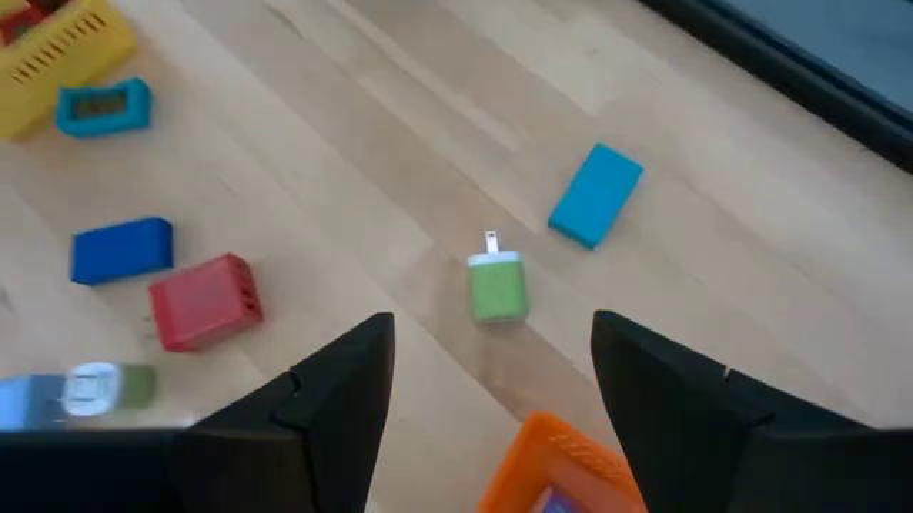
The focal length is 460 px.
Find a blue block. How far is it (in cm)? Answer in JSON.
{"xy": [594, 198], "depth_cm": 29.4}
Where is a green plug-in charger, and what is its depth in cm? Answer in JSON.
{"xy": [495, 265], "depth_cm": 27.0}
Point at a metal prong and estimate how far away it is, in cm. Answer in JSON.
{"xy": [490, 234], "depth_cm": 30.7}
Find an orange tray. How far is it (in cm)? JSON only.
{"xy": [552, 458], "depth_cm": 25.7}
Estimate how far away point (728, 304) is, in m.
0.285
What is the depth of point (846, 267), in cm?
28.5
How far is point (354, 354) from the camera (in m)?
0.081
